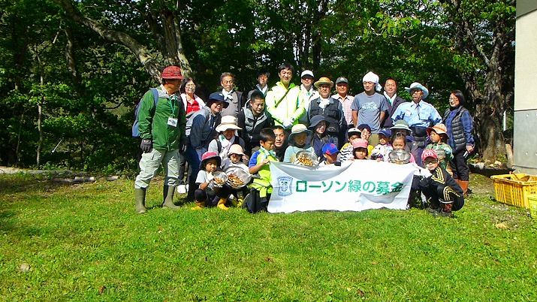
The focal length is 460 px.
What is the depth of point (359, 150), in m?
7.219
